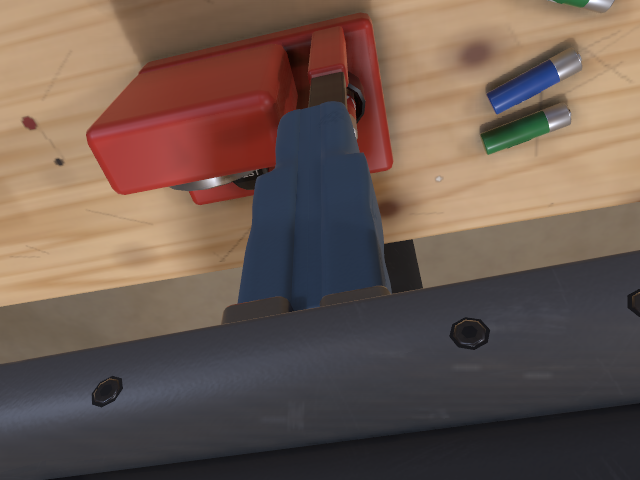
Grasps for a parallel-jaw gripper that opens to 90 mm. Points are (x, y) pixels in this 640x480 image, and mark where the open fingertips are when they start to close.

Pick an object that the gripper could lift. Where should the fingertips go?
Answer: [[466, 139], [579, 110]]

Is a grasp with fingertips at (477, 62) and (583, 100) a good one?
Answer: No

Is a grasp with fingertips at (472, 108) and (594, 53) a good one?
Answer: Yes

